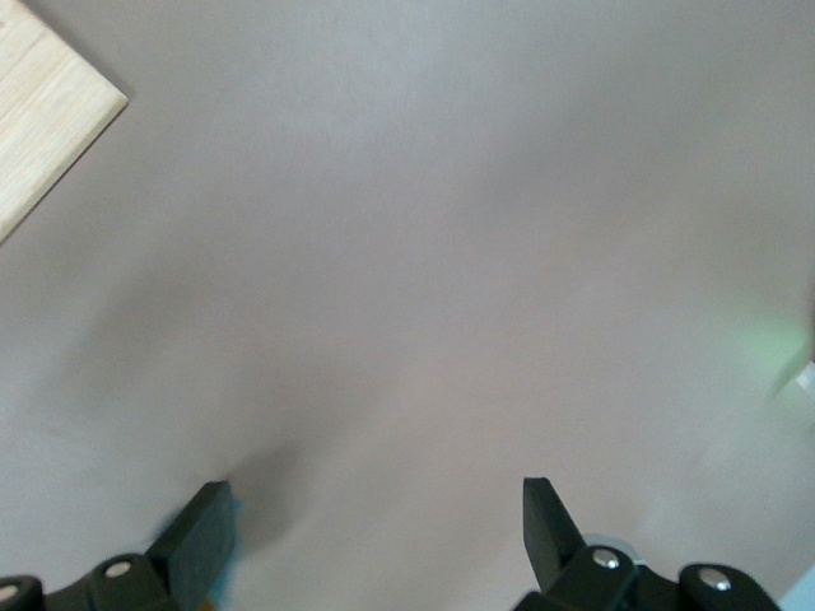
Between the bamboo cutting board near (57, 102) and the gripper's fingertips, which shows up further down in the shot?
The gripper's fingertips.

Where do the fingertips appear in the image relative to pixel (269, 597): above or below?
Above.

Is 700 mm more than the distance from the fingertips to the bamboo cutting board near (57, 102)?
Yes.

